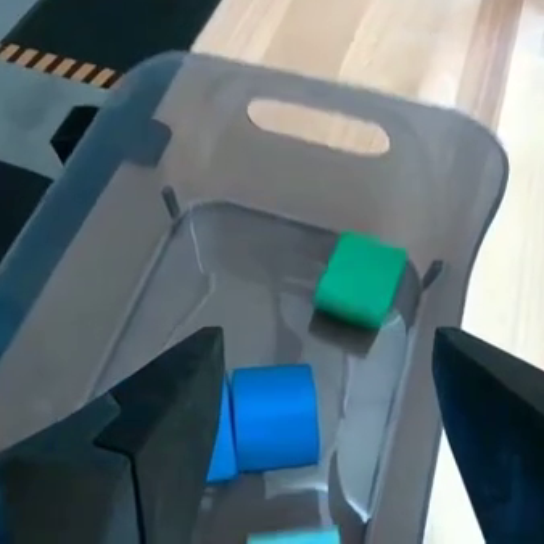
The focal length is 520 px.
Operator: Looking at this photo, which side of the green block @ column 361, row 279 holds the blue block @ column 274, row 416, left or right?
Robot: Left
Operator: Suppose the blue block @ column 274, row 416 and the green block @ column 361, row 279 swapped spots. In the image, which side of the green block @ column 361, row 279 would the blue block @ column 274, row 416 then be on: right or left?
Robot: Right
